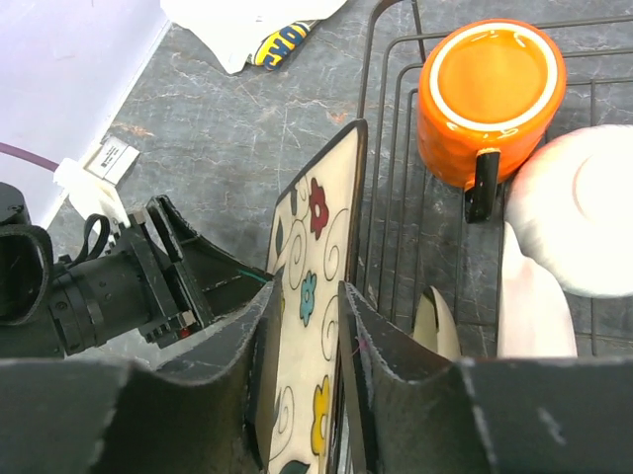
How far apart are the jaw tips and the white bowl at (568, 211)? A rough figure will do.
18 centimetres.
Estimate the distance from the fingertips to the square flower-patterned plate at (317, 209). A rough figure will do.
11 centimetres.
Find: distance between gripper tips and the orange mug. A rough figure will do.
18 centimetres.
